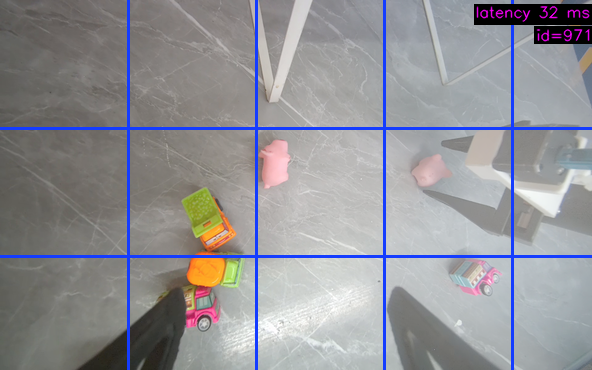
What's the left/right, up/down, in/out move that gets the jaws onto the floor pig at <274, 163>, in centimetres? 1 centimeter left, 1 centimeter up, 13 centimeters forward
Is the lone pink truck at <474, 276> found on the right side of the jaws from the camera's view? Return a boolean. True
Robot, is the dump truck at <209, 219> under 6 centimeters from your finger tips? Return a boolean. False
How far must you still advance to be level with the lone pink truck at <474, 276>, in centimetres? 12 centimeters
